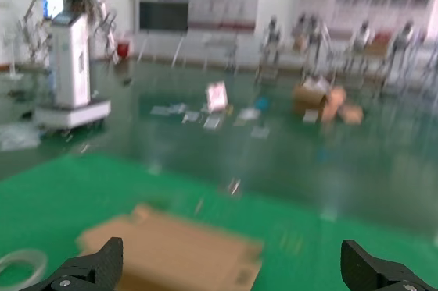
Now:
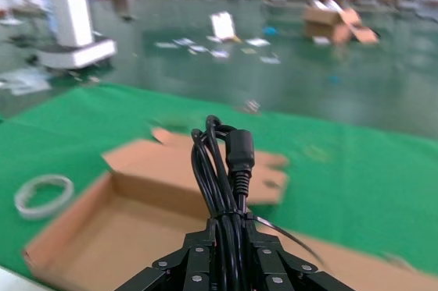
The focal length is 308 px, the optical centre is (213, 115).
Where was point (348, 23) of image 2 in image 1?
[335, 103]
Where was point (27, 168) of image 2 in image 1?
[2, 240]
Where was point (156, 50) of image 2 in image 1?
[150, 114]
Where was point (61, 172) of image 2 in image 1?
[39, 247]
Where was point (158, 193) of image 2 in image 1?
[130, 278]
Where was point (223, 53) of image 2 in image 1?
[214, 122]
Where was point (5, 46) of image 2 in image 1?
[4, 99]
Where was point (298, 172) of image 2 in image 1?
[272, 262]
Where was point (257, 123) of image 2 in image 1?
[237, 206]
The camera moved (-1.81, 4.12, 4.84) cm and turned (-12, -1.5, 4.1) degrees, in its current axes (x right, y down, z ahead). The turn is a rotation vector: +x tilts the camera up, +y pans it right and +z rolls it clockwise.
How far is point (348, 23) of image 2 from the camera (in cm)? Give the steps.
In image 1: (335, 103)
Lens distortion: small
Without the rotation = (335, 103) rotated by (12, 1.5, -4.1) degrees = (345, 27)
Shift in y = 27 - 23 = 4 px, too small to triangulate
Depth ≈ 407.7 cm
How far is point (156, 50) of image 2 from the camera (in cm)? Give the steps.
In image 1: (150, 114)
Lens distortion: small
Without the rotation = (150, 114) rotated by (12, 1.5, -4.1) degrees = (155, 53)
Shift in y = 53 - 50 = 3 px, too small to triangulate
Depth ≈ 390.5 cm
